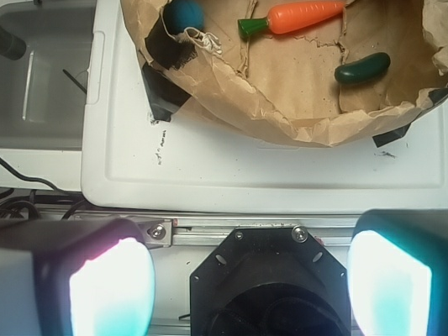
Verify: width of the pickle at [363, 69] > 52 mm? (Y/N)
N
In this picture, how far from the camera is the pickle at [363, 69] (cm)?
25.8 cm
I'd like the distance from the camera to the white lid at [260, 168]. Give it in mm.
276 mm
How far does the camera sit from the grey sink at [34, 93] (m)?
0.347 m
